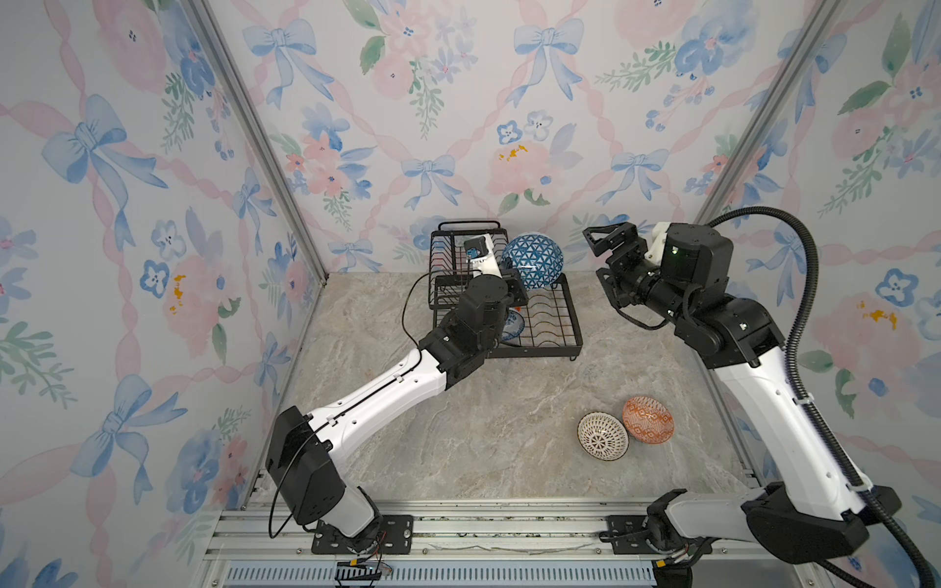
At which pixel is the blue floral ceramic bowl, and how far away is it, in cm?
(513, 325), 105.2 cm
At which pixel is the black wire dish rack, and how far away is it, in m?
(551, 328), 1.086 m
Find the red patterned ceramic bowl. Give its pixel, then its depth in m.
(649, 420), 0.900 m
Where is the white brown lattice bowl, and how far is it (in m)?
(601, 435), 0.875 m
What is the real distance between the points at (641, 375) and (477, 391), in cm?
44.7
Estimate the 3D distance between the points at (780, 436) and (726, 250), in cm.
21.6
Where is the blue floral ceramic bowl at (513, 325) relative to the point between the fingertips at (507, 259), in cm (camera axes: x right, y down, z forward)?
4.8, 13.8, 34.2
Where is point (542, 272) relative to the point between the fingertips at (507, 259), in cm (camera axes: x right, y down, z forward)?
7.0, 2.4, 0.6
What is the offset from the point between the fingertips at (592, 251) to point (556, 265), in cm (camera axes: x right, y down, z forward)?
-5.0, 1.7, 6.0
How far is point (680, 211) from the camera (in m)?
1.07
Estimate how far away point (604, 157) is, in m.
0.95
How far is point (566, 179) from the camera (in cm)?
100.2
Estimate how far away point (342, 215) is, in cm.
108.6
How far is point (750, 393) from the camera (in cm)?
41.7
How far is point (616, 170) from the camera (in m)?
0.98
